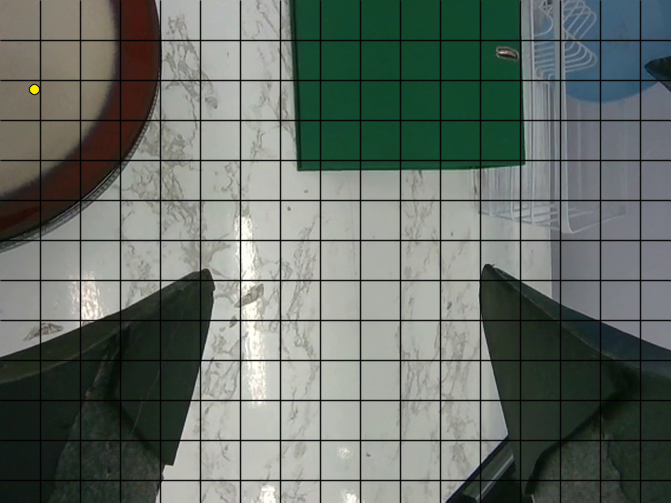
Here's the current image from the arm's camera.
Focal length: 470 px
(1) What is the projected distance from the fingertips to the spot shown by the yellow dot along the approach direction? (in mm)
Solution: Measured along the approach axis, the fingertips are short of the spot shown by the yellow dot by 96 millimeters.
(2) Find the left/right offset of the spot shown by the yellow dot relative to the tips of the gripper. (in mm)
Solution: For the fingers to line up with the spot shown by the yellow dot, the hand should shift 139 millimeters left.
